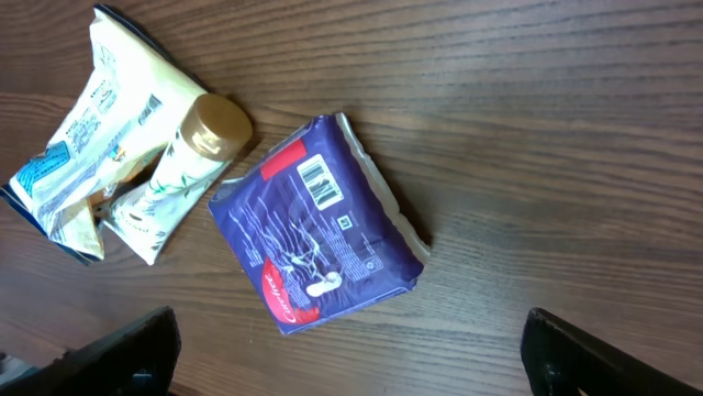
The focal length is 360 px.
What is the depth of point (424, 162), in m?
0.259
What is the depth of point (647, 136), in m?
0.209
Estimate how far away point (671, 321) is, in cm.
23.1
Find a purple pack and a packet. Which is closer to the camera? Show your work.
Purple pack: at (333, 253), depth ≈ 23.8 cm
Packet: at (121, 122), depth ≈ 30.6 cm
Comparison: 23.8 < 30.6
Closer to the camera: purple pack
